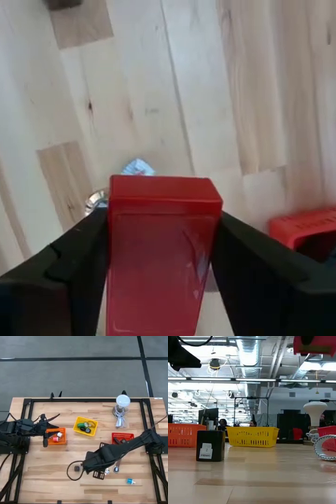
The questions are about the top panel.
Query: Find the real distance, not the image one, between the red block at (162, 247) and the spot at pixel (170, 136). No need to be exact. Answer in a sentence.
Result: From the red block at (162, 247) to the spot at pixel (170, 136) it is 0.19 m.
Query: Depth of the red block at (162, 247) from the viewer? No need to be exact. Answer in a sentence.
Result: As far as I can tell, the red block at (162, 247) is 0.09 m from the camera.
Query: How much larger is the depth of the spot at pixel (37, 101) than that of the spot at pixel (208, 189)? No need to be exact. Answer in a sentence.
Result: The spot at pixel (37, 101) sits deeper in the scene than the spot at pixel (208, 189), by 0.15 m.
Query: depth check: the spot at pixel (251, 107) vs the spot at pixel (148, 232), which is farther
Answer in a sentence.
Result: From the camera's viewpoint, the farther of the spot at pixel (251, 107) and the spot at pixel (148, 232) is the spot at pixel (251, 107).
